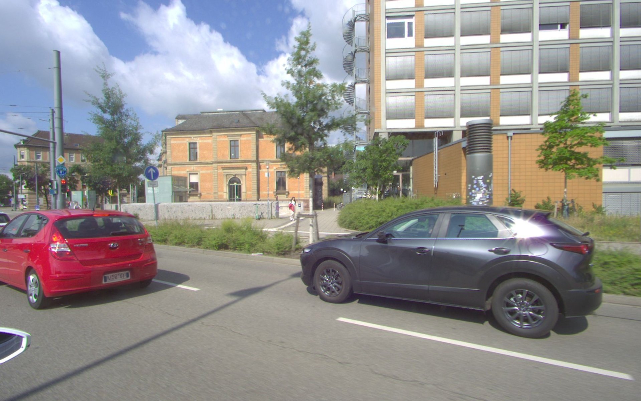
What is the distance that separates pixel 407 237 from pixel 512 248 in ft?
4.45

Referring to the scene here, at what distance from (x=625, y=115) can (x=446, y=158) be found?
19224 millimetres

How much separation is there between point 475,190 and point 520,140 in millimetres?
8752

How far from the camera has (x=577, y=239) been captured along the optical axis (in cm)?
375

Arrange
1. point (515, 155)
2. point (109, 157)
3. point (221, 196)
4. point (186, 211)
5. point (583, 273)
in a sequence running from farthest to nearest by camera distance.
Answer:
1. point (221, 196)
2. point (186, 211)
3. point (515, 155)
4. point (109, 157)
5. point (583, 273)

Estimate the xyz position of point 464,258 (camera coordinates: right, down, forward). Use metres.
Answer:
(1.83, 0.63, 4.19)

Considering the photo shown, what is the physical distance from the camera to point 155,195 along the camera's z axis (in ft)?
120

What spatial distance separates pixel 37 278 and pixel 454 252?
5996 mm

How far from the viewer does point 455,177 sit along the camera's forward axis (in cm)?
2248

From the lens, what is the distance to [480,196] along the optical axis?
40.5ft

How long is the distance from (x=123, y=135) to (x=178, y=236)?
23.2ft

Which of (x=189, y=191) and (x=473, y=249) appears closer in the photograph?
(x=473, y=249)

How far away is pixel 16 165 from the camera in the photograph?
73.0 metres

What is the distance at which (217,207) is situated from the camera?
86.5 feet

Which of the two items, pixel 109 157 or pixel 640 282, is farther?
pixel 109 157

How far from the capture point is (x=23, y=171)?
7404cm

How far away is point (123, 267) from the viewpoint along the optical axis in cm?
528

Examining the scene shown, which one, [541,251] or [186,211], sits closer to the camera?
[541,251]

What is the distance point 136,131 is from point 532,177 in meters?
21.0

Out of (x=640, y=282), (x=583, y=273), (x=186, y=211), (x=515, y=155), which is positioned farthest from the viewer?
(x=186, y=211)

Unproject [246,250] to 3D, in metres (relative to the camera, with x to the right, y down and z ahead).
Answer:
(-2.30, 1.32, 10.14)

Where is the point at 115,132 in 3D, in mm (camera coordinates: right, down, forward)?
(-9531, -3321, 15198)

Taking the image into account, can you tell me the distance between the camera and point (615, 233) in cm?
1130
